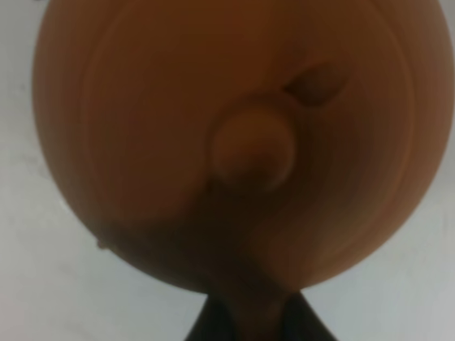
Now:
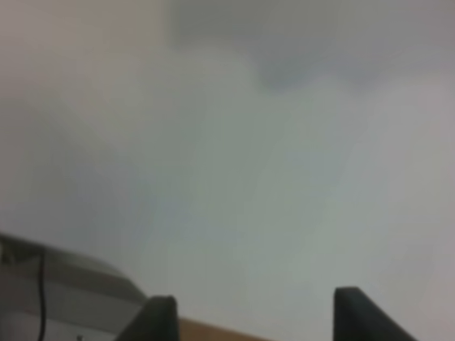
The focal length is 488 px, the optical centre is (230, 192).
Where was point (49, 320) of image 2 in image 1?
out of view
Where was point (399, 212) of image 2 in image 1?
out of view
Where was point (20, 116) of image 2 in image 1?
out of view
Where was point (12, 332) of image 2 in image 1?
out of view
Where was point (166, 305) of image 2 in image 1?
on the gripper
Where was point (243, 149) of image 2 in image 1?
out of view
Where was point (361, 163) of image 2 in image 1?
out of view
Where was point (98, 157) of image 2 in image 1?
out of view
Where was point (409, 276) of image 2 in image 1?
out of view
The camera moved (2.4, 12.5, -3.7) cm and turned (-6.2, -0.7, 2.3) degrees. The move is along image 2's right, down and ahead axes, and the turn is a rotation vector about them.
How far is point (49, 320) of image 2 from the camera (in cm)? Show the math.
Match in image 1: out of view, so can't triangulate
Depth ≈ 50.5 cm
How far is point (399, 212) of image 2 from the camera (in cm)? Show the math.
Match in image 1: out of view, so can't triangulate
Depth ≈ 29.6 cm
